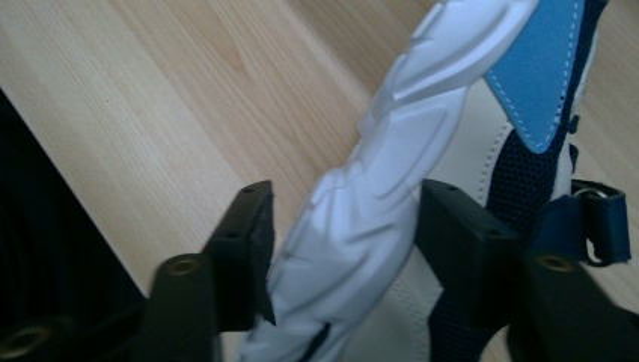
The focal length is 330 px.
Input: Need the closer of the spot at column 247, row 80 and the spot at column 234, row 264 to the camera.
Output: spot at column 234, row 264
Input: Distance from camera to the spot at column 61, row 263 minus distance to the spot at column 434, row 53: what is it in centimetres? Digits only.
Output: 11.3
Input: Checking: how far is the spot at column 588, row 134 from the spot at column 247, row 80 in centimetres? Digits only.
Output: 19.4
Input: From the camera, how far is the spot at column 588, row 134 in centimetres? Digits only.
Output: 18.0
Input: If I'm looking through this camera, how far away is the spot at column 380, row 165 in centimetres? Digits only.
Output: 9.6
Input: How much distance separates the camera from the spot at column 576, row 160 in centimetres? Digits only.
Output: 16.5
